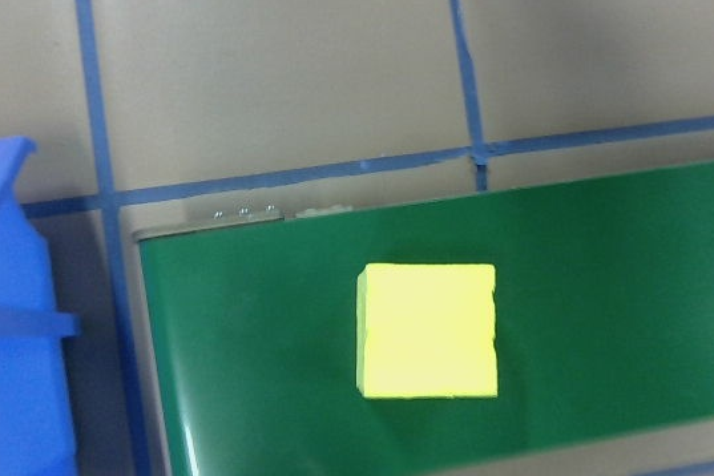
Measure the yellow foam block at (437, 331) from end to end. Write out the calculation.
Actual size ≈ 7.0 cm
Endpoints: (358, 331), (493, 331)
Size in the image = 493 - 358 = 135 px
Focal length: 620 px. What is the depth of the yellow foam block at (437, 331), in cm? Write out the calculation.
Distance from the camera = focal length × actual size / size in the image = 620 × 7.0 / 135 = 32.1 cm
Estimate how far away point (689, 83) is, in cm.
42.8
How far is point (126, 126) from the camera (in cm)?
39.6
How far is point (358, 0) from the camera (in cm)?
41.4
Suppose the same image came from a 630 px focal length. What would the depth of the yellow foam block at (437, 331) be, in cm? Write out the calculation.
Distance from the camera = focal length × actual size / size in the image = 630 × 7.0 / 135 = 32.7 cm
